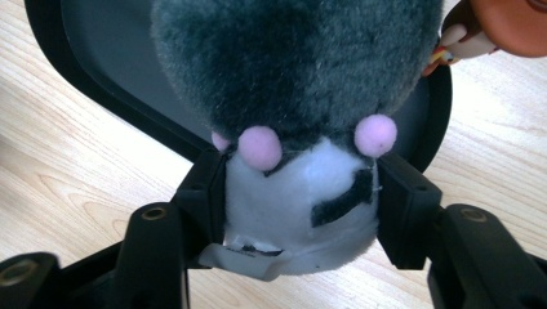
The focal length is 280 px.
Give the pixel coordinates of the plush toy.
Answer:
(297, 97)

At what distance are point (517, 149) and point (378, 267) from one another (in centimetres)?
12.7

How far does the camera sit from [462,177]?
19.7 cm

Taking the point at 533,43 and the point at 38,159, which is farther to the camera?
the point at 38,159

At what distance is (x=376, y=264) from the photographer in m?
0.211

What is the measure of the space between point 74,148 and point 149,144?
66mm

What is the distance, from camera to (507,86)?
0.614 ft

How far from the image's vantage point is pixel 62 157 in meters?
0.231

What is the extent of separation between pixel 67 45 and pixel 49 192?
12.2cm

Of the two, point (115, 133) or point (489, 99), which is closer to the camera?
point (489, 99)

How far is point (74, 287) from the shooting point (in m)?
0.060

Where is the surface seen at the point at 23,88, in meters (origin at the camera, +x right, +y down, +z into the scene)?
(-0.204, -0.054, 0.228)

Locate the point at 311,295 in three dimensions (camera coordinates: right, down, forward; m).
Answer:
(0.030, 0.111, 0.219)

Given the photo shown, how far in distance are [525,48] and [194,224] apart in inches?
4.57

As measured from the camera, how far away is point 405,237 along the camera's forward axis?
72 mm

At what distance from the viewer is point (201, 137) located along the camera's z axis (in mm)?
212

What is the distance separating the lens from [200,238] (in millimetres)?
73

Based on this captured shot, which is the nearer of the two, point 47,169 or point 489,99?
point 489,99
